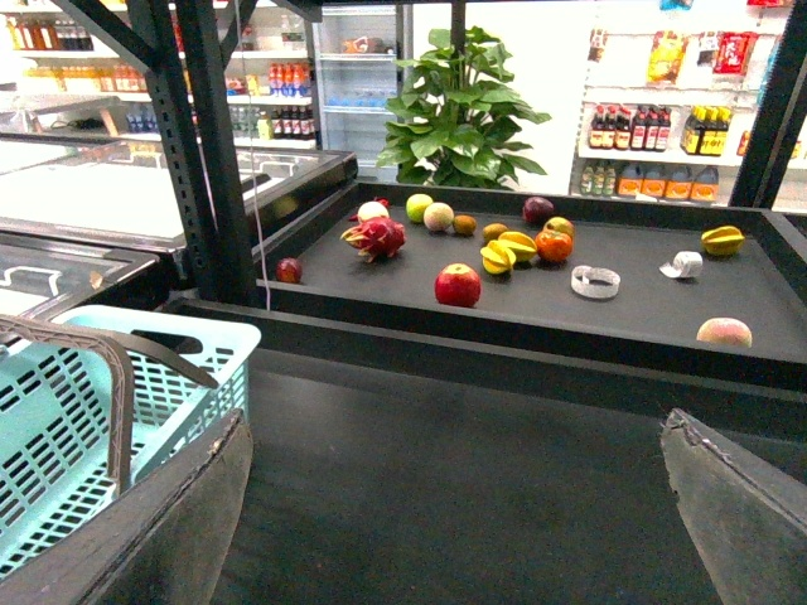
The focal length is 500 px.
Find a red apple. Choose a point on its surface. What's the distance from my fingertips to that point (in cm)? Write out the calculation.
Where the fingertips would meet: at (443, 421), depth: about 10.0 cm
Red apple: at (458, 284), depth: about 99.6 cm
Forward = object depth - fingertip depth = 99.6 - 10.0 = 89.6 cm
Right of the fingertips: about 10.0 cm
Down from the fingertips: about -7.1 cm
Straight-line distance = sqrt(forward^2 + right^2 + down^2) = sqrt(89.6^2 + 10.0^2 + (-7.1)^2) = 90.4 cm
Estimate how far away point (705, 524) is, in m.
0.087
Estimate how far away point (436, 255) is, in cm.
124.9
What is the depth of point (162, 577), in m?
0.071
